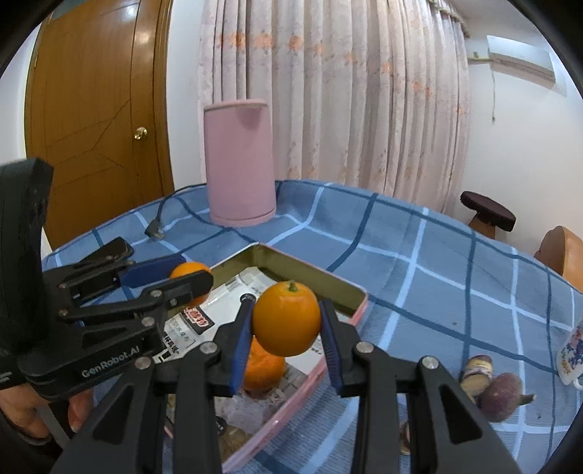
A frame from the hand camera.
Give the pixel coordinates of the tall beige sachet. I can't find the tall beige sachet in this picture.
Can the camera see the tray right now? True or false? true
